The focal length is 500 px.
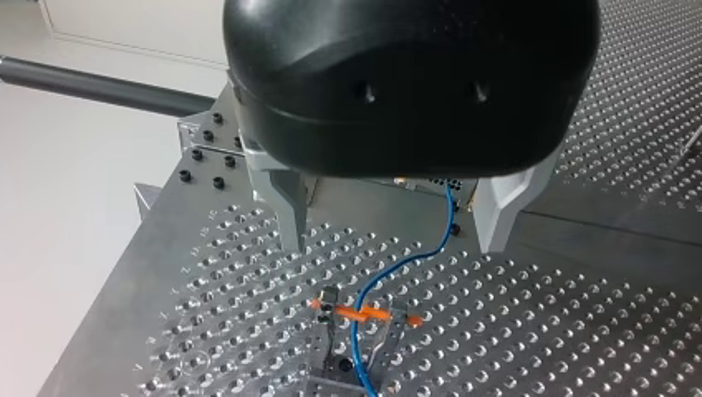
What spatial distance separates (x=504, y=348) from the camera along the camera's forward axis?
36.7 cm

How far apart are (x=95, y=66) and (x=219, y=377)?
1724mm

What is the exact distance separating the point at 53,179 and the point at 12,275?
0.347 metres

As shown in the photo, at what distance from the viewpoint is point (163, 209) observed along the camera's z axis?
415mm

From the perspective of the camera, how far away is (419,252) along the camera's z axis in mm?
421

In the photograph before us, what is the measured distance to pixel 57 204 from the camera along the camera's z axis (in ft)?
4.668

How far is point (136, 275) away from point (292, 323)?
0.119 m

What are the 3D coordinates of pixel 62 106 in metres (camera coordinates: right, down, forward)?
(-0.993, -0.363, 1.701)

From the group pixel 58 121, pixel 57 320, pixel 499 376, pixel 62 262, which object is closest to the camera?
pixel 499 376

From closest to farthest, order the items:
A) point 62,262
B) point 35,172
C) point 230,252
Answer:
1. point 230,252
2. point 62,262
3. point 35,172

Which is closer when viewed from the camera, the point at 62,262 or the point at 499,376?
the point at 499,376

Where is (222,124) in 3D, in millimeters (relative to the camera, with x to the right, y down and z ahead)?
(-134, -89, 502)

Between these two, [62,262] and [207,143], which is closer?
[207,143]

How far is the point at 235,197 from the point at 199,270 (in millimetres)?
83

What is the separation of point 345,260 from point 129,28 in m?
1.686

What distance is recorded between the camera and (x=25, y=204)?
1.407 meters

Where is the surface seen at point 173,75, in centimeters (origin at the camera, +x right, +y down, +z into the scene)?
(-63.9, -48.4, 175.6)

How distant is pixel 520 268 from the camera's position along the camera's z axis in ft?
1.394

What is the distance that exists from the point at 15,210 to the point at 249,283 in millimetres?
1328

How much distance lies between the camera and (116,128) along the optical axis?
65.54 inches

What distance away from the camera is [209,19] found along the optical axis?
1.683m

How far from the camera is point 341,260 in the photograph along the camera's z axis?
40.4 centimetres

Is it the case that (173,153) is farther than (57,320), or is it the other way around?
(173,153)
